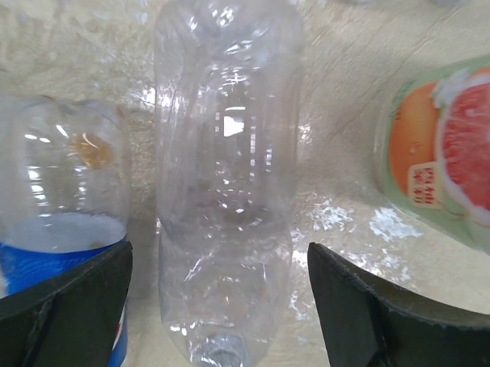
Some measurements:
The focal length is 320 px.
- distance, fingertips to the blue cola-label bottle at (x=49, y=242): 7.5 cm
